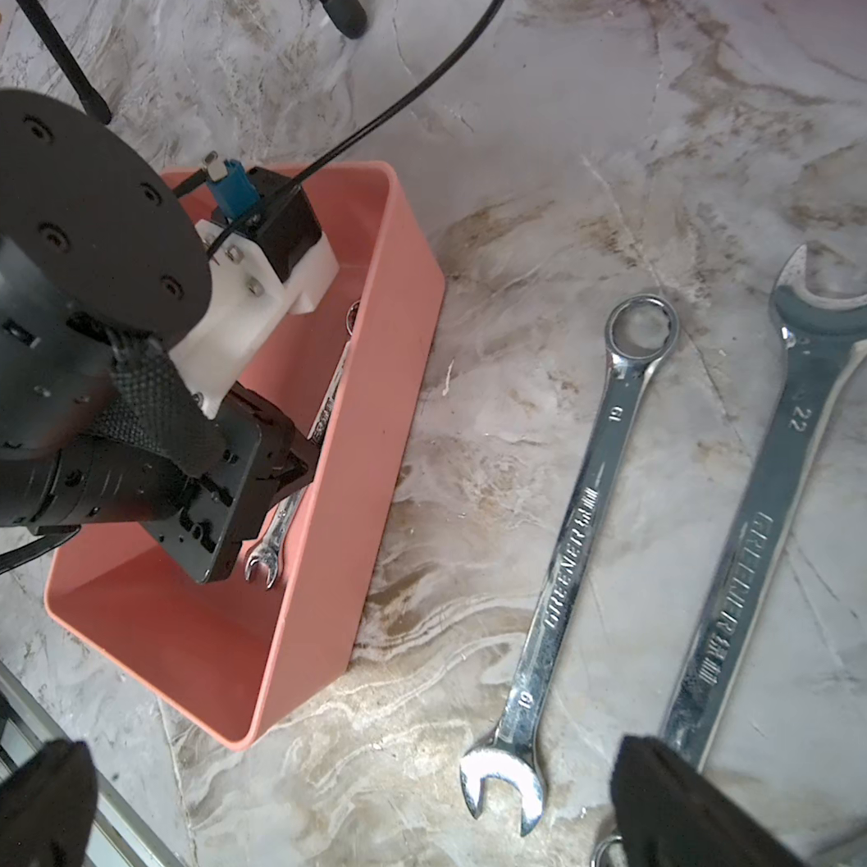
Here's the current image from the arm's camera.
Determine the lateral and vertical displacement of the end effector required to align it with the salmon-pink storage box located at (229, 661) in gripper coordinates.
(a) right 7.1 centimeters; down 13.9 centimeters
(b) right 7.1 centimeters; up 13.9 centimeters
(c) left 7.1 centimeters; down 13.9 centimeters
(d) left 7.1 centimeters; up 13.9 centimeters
c
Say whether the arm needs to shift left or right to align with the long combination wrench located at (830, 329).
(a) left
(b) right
b
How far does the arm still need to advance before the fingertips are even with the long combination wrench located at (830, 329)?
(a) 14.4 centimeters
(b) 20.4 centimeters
a
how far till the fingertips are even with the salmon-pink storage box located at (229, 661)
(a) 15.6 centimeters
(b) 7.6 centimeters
a
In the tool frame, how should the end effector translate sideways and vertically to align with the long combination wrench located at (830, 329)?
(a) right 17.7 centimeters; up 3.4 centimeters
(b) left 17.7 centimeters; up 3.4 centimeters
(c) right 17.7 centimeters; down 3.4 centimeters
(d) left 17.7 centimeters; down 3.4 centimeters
a
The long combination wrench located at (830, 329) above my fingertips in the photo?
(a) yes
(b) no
a
